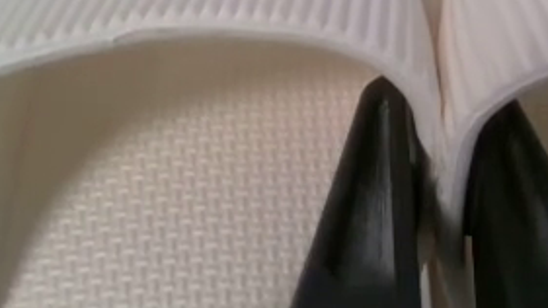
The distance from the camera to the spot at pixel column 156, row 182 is 139 mm.
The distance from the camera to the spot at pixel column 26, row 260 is 137 mm.
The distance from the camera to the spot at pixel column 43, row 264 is 135 mm.
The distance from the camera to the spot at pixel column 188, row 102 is 147 mm.
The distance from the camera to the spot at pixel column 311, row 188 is 134 mm.
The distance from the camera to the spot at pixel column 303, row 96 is 143 mm.
